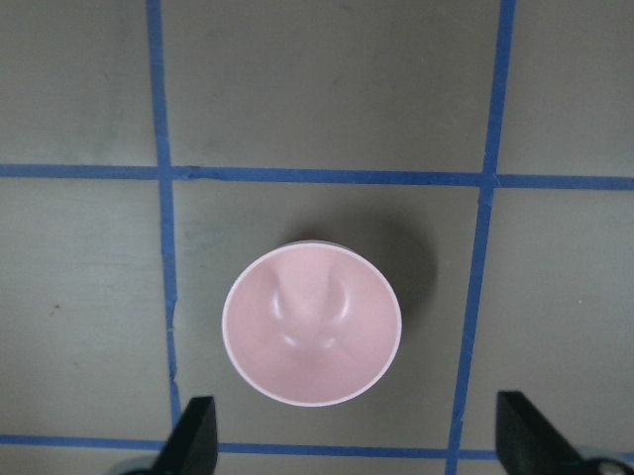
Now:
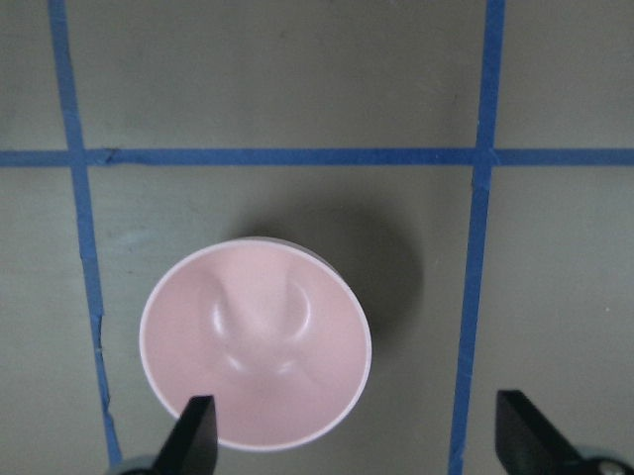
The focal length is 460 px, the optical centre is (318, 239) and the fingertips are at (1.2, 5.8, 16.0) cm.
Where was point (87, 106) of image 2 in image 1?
[176, 132]
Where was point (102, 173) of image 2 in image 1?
[184, 186]
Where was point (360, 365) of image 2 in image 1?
[390, 342]
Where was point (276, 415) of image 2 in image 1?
[320, 380]
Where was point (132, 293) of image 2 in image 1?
[202, 283]
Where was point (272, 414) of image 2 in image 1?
[317, 379]
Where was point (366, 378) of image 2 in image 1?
[395, 352]
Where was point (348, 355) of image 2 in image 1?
[380, 334]
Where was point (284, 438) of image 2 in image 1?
[328, 398]
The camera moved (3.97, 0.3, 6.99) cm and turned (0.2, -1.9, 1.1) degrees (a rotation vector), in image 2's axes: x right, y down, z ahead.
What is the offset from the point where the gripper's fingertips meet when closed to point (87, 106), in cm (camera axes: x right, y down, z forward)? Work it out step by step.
Same point in image 1: (176, 132)
Lens distortion: small
Corrected for the turn = (176, 132) rotated by (-0.2, 1.9, -1.1) degrees = (191, 137)
Disparity in x = 191 - 87 = 104 px
Pixels from centre = 191 - 318 = -127 px
Depth = (focal length · move right - pixels from centre · move ahead) / disparity = (460 · 3.97 - (-127) · 6.99) / 104 = (1826.2 - (-887.73)) / 104 = 2713.93 / 104 = 26.1 cm
Right of the camera = (x - centre x) · depth / focal length = (87 - 318) · 26.1 / 460 = -13.1 cm
Down from the camera = (y - centre y) · depth / focal length = (106 - 239) · 26.1 / 460 = -7.5 cm
From the fingertips = (right, down, depth) - fingertips = (-13.1, -7.5, 26.1) - (1.2, 5.8, 16.0) = (-14.3, -13.3, 10.1) cm
Is that point where the fingertips would close? no
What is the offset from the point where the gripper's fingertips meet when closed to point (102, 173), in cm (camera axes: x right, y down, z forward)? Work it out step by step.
Same point in image 1: (184, 186)
Lens distortion: small
Corrected for the turn = (184, 186) rotated by (-0.2, 1.9, -1.1) degrees = (199, 191)
Disparity in x = 199 - 102 = 97 px
Pixels from centre = 199 - 318 = -119 px
Depth = (focal length · move right - pixels from centre · move ahead) / disparity = (460 · 3.97 - (-119) · 6.99) / 97 = (1826.2 - (-831.81)) / 97 = 2658.01 / 97 = 27.4 cm
Right of the camera = (x - centre x) · depth / focal length = (102 - 318) · 27.4 / 460 = -12.9 cm
Down from the camera = (y - centre y) · depth / focal length = (173 - 239) · 27.4 / 460 = -3.9 cm
From the fingertips = (right, down, depth) - fingertips = (-12.9, -3.9, 27.4) - (1.2, 5.8, 16.0) = (-14.1, -9.7, 11.4) cm
Is that point where the fingertips would close? no
